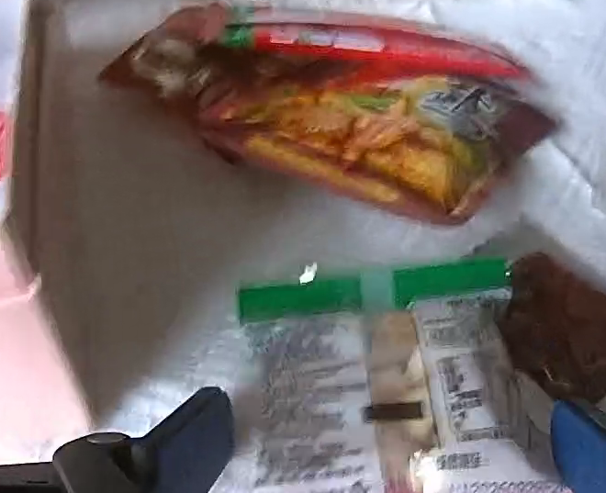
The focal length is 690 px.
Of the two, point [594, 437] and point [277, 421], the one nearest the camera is point [594, 437].
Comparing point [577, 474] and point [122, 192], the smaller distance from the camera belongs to point [577, 474].
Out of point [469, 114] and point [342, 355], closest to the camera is point [342, 355].
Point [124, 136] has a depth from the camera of 24.2 cm.
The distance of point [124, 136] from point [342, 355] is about 13.3 cm.
